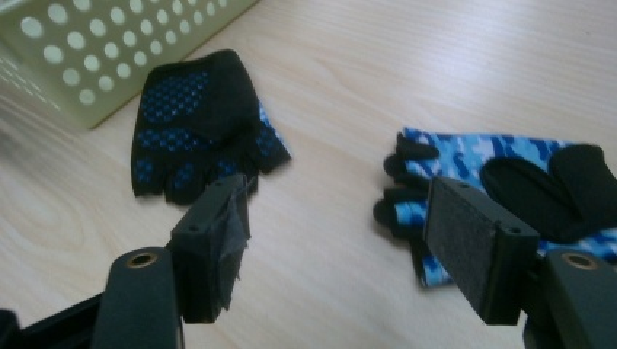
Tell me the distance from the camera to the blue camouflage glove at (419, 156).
0.166 metres.
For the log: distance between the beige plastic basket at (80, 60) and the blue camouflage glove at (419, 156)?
0.205 metres.
